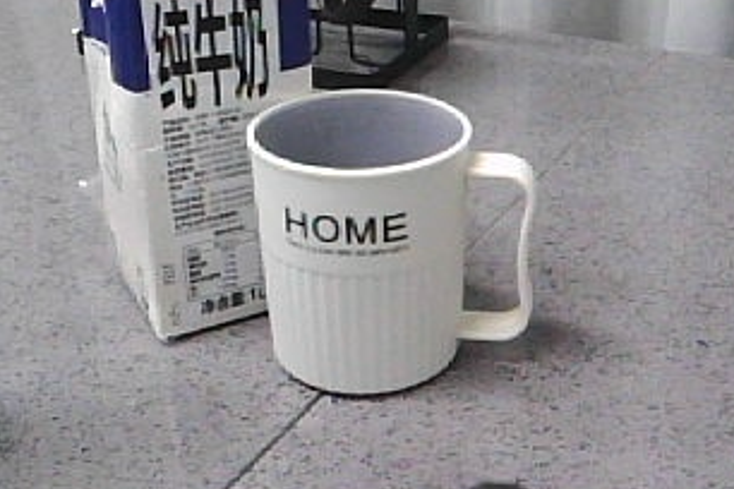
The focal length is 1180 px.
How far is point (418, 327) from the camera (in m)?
0.443
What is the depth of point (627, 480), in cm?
40.9
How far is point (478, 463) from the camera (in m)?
0.418
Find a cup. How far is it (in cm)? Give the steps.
Position in the image: (329, 274)
Opposite edges: (382, 90), (418, 383)
Apparent span = √((418 - 382)² + (383 - 90)²) = 295 px
Actual span ≈ 11.5 cm
Depth = focal length · actual span / apparent span = 1180 · 11.5 / 295 = 46.0 cm
